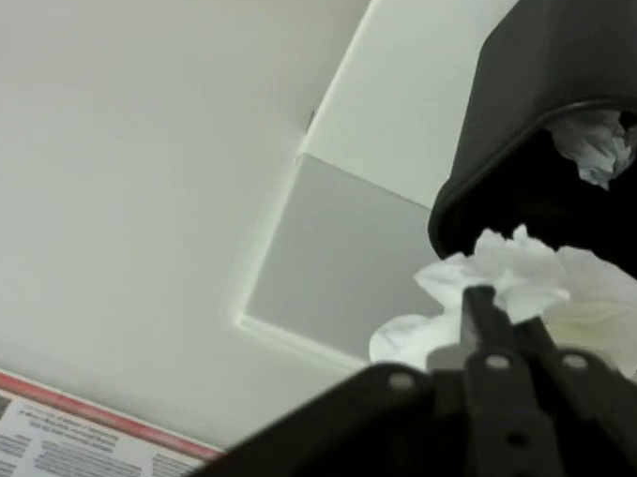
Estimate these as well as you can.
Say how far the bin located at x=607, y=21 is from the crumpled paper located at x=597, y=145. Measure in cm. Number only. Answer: 8
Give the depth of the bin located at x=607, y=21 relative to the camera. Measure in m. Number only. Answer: 0.29
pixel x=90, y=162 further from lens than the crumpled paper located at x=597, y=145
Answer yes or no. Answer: Yes
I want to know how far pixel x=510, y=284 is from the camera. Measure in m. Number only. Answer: 0.16
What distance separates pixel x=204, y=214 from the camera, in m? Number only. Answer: 0.46
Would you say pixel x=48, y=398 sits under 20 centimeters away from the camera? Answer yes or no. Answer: No
